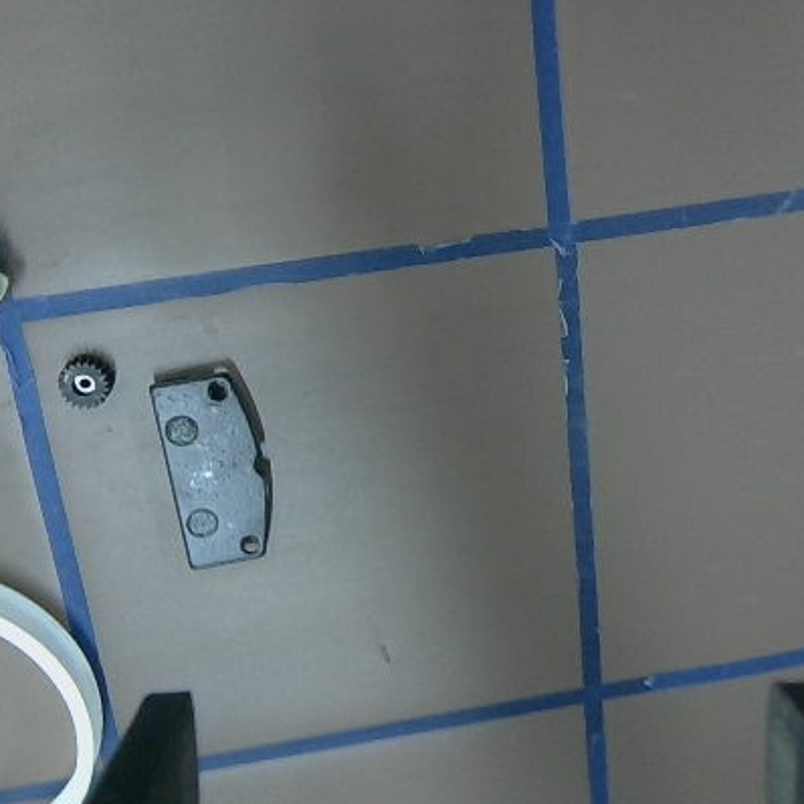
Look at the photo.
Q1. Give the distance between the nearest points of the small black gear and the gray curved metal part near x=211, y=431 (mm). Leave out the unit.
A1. 16

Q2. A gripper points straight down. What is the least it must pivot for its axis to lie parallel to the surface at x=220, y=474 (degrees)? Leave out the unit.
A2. 89

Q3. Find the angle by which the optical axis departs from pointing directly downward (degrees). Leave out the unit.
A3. 19

